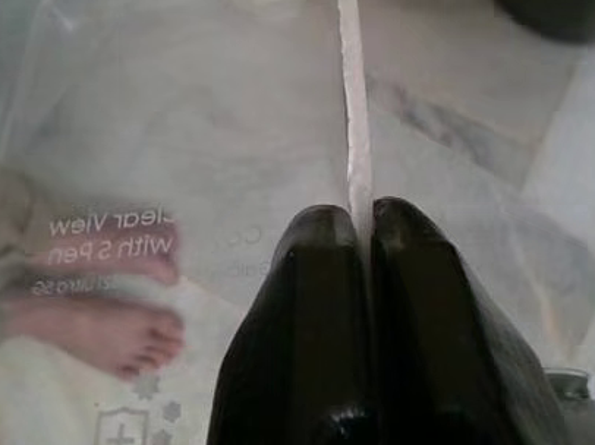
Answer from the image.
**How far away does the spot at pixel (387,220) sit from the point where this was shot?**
8.5 centimetres

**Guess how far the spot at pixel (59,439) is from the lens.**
12.9 centimetres

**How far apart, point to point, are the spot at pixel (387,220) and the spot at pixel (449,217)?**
61.6 centimetres

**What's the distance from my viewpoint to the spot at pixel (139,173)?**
14.3 centimetres

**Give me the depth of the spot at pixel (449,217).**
67.9 centimetres

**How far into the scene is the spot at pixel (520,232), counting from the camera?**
66.3 centimetres

